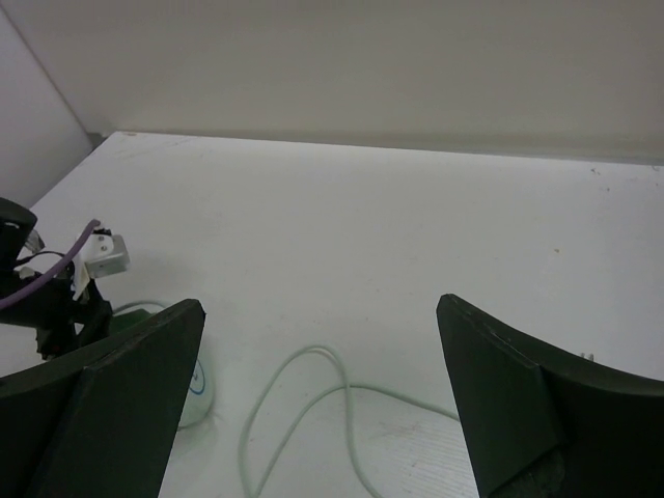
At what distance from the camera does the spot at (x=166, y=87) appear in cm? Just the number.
81.2

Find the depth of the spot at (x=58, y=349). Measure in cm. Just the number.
43.2

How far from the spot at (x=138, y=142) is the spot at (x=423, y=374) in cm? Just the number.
79.3

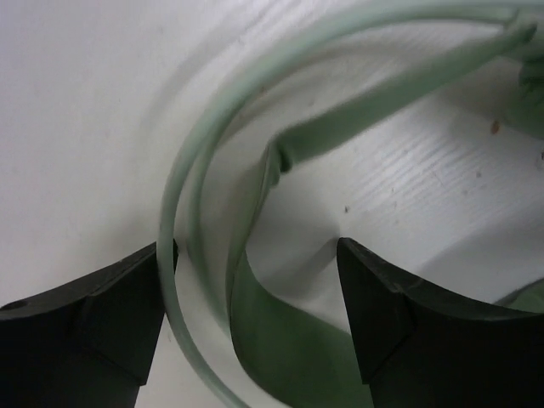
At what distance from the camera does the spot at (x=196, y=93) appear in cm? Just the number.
13.3

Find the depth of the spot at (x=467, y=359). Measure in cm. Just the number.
5.7

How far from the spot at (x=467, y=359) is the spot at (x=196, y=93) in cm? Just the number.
12.3

